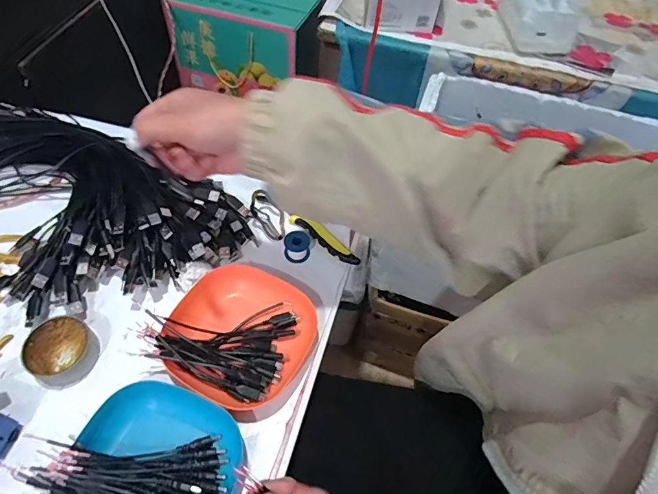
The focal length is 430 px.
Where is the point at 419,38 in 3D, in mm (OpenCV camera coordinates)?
(155, -362, 766)

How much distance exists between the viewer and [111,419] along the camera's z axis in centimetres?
37.3

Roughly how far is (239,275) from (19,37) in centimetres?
52.6

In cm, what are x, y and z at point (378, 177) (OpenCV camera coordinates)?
(3.8, -5.4, 34.2)

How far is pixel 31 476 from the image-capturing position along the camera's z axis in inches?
12.85

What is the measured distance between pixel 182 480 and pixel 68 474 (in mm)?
92

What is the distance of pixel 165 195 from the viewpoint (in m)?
0.497

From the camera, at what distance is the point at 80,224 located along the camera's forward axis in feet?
1.484

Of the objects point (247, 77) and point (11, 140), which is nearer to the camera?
point (11, 140)

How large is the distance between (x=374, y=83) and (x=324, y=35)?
0.395 ft

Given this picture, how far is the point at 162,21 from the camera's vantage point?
92.6 cm

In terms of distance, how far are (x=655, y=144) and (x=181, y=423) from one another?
82.2cm

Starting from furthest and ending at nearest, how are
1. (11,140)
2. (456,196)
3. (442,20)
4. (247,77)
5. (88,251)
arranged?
(247,77) > (442,20) > (11,140) > (88,251) > (456,196)

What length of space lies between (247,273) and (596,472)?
335 millimetres

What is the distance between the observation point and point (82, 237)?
0.443 meters

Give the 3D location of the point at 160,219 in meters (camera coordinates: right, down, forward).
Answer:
(-0.189, -0.031, 0.471)

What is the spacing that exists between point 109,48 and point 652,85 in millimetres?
948

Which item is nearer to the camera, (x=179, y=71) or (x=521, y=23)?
(x=521, y=23)

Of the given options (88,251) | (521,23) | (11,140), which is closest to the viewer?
(88,251)

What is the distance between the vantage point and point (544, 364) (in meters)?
0.270

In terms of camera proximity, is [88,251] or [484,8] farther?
[484,8]

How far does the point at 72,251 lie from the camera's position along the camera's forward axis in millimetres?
443

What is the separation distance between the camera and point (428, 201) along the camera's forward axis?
35.0cm
